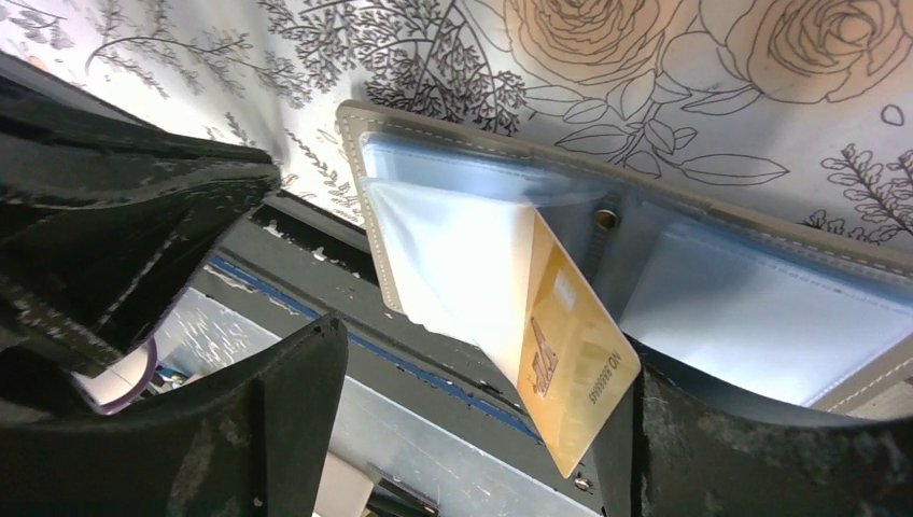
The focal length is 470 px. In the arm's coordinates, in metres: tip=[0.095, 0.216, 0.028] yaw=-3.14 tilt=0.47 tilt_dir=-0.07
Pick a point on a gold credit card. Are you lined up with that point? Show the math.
Gold credit card: pixel (578, 355)
Going straight down, the gripper lands at: (475, 293)
Offset right in the picture ≈ 0.039 m
Offset up in the picture ≈ 0.019 m, ignoring height (the point only appears below the landing spot because of the viewpoint)
Picture right, in the arm's axes = (cos(yaw), sin(yaw)) = (cos(-3.14), sin(-3.14)) = (-1.000, -0.002)
Picture up, in the arm's axes = (-sin(yaw), cos(yaw)) = (0.002, -1.000)
Move = offset right × picture right + offset up × picture up = 0.039 × (-1.000, -0.002) + 0.019 × (0.002, -1.000) = (-0.039, -0.019) m
Target = tip + move = (0.095, 0.216) + (-0.039, -0.019) = (0.056, 0.197) m
Length of the move = √((-0.039)² + (-0.019)²) = 0.043 m
Lined up (within 0.02 m)? 0.043 ≥ 0.02, so no
